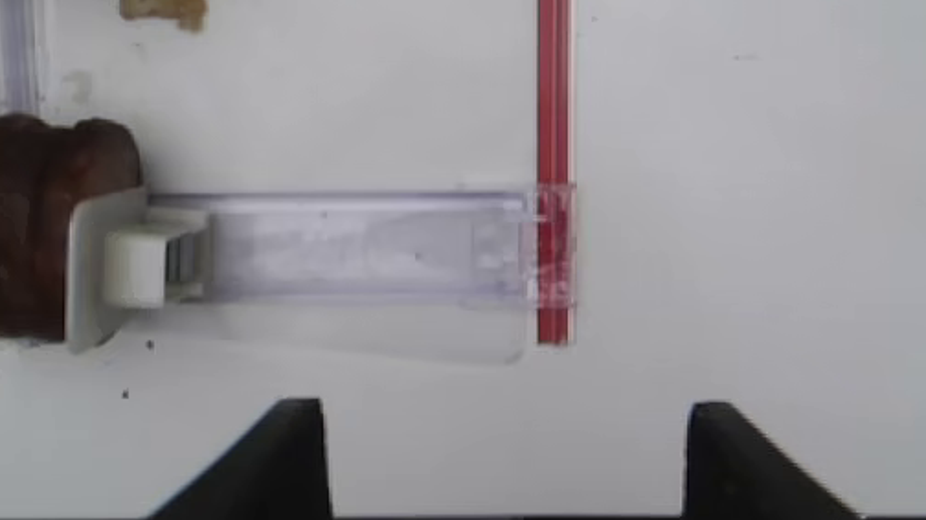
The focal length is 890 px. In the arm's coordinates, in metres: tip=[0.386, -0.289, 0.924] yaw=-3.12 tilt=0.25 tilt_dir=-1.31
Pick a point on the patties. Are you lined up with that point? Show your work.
Patties: at (6, 263)
Where the gripper would land: (535, 258)
Offset right in the image: about -0.131 m
Offset up in the image: about 0.007 m
Image right, in the arm's axes = (cos(yaw), sin(yaw)) = (cos(-3.12), sin(-3.12)) = (-1.000, -0.022)
Image up, in the arm's axes = (-sin(yaw), cos(yaw)) = (0.022, -1.000)
Move = offset right * image right + offset up * image up = -0.131 * (-1.000, -0.022) + 0.007 * (0.022, -1.000) = (0.131, -0.004) m
Goal = tip + move = (0.386, -0.289) + (0.131, -0.004) = (0.517, -0.293) m
Distance to move = sqrt(0.131^2 + (-0.004)^2) = 0.131 m
Lined up (within 0.02 m)? 0.131 >= 0.02, so no
